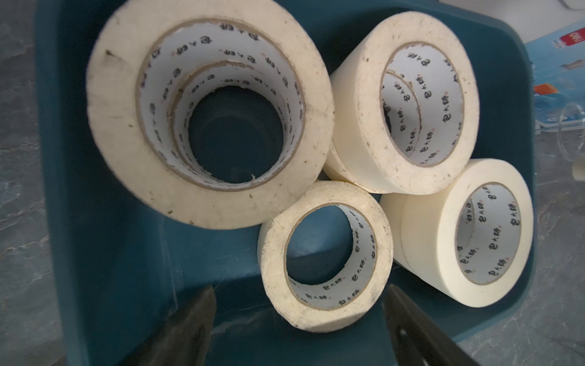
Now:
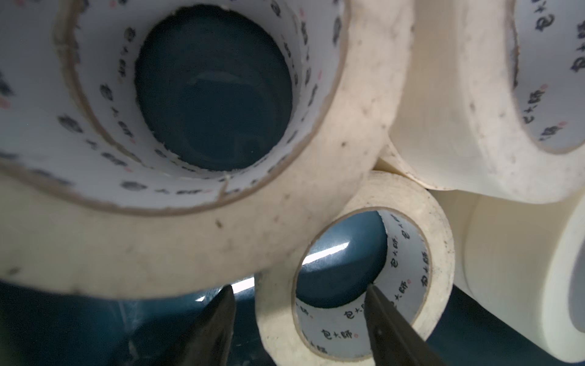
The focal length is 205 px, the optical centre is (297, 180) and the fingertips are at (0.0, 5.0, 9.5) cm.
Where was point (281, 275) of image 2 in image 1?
[277, 244]
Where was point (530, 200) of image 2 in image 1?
[412, 192]
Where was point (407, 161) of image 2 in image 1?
[352, 174]
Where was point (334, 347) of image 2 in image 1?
[313, 302]
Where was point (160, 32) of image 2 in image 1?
[204, 101]
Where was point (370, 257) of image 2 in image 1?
[341, 247]
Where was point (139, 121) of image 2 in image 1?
[191, 152]
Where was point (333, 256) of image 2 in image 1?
[313, 244]
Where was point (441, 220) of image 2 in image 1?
[380, 212]
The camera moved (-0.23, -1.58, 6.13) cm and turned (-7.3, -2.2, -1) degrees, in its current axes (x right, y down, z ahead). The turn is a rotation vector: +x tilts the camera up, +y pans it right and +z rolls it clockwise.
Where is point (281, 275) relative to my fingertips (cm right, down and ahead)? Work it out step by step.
In image 1: (277, 244)
Lens distortion: small
With the camera's turn undone = (277, 244) rotated by (7.3, 2.2, 1) degrees = (285, 216)
Shift in y = 216 - 275 = -59 px
Pixels from centre = 216 - 180 = 36 px
Depth = (focal length × move down - pixels from centre × move ahead) / shift = (205 × (-1.58) - 36 × 6.13) / (-59) = (-323.9 - 220.68) / (-59) = -544.58 / (-59) = 9.2 cm
Right of the camera ≈ -0.7 cm
Down from the camera ≈ 4.0 cm
From the fingertips = (right, down, depth) - fingertips = (-0.7, 4.0, 9.2) - (0.0, 5.0, 9.5) = (-0.7, -1.0, -0.3) cm
Between the fingers? maybe
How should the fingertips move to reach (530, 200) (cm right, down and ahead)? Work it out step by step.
In image 1: (412, 192)
Lens distortion: small
With the camera's turn undone = (412, 192) rotated by (7.3, 2.2, 1) degrees = (423, 168)
Shift in x = 423 - 530 = -107 px
Pixels from centre = 423 - 297 = 126 px
Depth = (focal length × move right - pixels from centre × move ahead) / shift = (205 × (-0.23) - 126 × 6.13) / (-107) = (-47.15 - 772.38) / (-107) = -819.53 / (-107) = 7.7 cm
Right of the camera = (x - centre x) × depth / focal length = (530 - 297) × 7.7 / 205 = 8.8 cm
Down from the camera = (y - centre y) × depth / focal length = (200 - 180) × 7.7 / 205 = 0.8 cm
From the fingertips = (right, down, depth) - fingertips = (8.8, 0.8, 7.7) - (0.0, 5.0, 9.5) = (8.8, -4.2, -1.8) cm
Between the fingers? no
